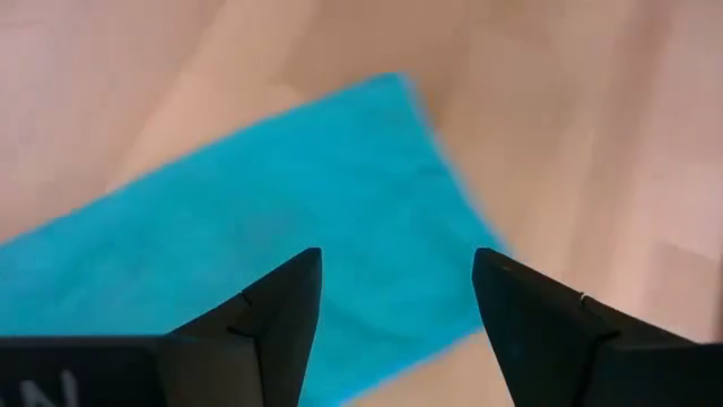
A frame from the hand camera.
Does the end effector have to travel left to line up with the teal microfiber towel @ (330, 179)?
yes
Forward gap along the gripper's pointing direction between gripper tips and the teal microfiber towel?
roughly 8.9 cm
